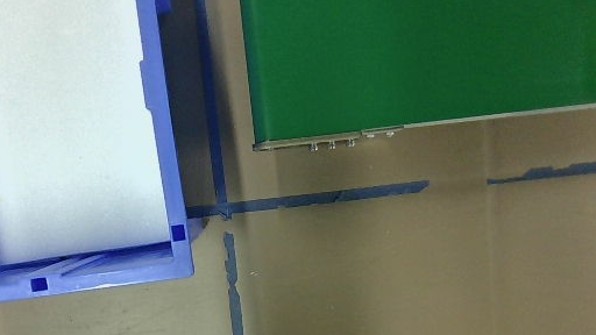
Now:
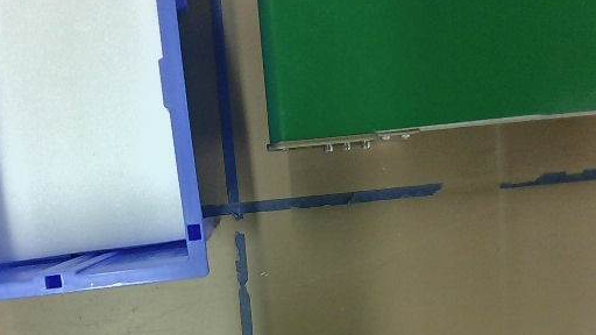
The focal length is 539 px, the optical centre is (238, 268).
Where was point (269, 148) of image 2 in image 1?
[255, 148]
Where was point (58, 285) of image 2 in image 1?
[44, 288]
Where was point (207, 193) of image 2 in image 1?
[195, 194]
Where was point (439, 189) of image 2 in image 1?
[426, 185]
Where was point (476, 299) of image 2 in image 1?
[466, 295]
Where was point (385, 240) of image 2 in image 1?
[374, 237]
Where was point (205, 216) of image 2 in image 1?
[191, 217]
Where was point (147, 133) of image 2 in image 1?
[133, 135]
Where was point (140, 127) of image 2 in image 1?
[126, 129]
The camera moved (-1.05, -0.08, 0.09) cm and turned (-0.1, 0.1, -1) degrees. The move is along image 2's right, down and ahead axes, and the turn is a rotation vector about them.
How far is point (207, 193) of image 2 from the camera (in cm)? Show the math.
Match in image 1: (195, 194)
Lens distortion: small
Without the rotation = (195, 194) rotated by (0.1, -0.1, 1) degrees = (195, 192)
Shift in x = 195 − 207 = -12 px
Pixels from centre = 195 − 238 = -43 px
Depth = (focal length × move right − pixels from centre × move ahead) / shift = (539 × (-1.05) − (-43) × 0.09) / (-12) = (-565.95 − (-3.87)) / (-12) = -562.08 / (-12) = 46.8 cm
